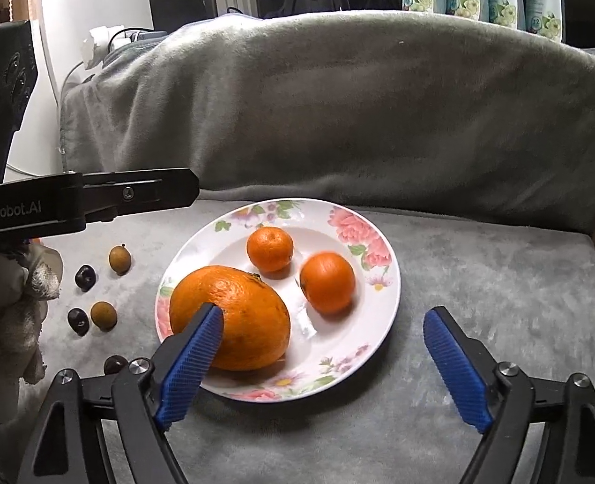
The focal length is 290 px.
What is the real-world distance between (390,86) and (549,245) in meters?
0.216

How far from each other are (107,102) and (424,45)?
382mm

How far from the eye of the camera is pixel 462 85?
0.597 feet

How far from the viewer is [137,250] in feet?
0.959

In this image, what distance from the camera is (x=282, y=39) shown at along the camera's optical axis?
0.681ft

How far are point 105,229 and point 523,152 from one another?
0.496 metres

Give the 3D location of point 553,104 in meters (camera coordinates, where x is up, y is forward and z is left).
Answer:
(0.116, 0.151, -0.215)

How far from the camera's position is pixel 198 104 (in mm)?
283

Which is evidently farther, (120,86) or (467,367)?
(120,86)

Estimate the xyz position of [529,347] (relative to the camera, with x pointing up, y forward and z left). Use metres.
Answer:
(-0.078, 0.145, -0.161)

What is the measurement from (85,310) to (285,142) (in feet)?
0.892

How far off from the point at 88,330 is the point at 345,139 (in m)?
0.310

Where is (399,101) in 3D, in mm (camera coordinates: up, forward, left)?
(119, 212, -85)

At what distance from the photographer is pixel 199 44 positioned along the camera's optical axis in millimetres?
234

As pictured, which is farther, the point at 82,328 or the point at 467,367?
the point at 82,328

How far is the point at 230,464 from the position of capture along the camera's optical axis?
0.422ft

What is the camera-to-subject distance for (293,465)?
126 millimetres

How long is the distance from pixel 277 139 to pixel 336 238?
11.9 centimetres

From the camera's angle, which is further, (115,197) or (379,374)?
(379,374)

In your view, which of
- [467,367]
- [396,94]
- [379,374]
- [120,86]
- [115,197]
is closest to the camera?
[467,367]

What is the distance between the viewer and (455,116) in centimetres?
20.2

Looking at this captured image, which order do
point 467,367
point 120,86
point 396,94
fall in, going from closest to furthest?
point 467,367, point 396,94, point 120,86

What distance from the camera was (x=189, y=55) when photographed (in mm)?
243
